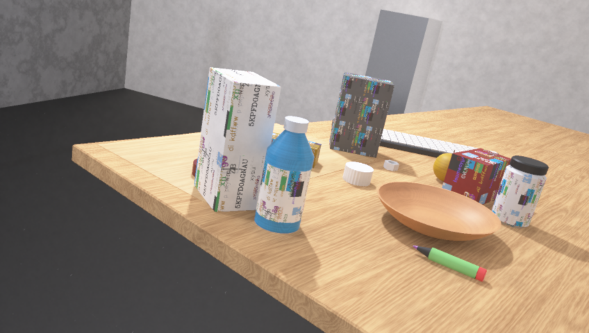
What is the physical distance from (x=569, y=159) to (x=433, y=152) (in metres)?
0.548

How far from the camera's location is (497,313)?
0.546 metres

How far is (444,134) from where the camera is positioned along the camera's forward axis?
1.435m

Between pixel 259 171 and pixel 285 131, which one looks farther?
pixel 259 171

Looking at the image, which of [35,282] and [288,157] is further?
[35,282]

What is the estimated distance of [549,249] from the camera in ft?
2.465

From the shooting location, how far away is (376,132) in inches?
40.86

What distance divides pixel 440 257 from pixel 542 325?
0.136m

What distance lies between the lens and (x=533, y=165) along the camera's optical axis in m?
0.777

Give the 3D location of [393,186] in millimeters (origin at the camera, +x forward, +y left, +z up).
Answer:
(804, -161, -32)

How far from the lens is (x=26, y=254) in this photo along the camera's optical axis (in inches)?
68.34

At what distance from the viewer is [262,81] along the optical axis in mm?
641

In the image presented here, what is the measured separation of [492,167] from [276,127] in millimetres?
489

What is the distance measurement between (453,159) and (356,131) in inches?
8.96

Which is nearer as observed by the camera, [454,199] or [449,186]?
[454,199]

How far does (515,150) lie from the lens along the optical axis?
1.417m

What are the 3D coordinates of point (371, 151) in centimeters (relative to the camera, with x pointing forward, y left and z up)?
(105.1, -16.3, 3.2)
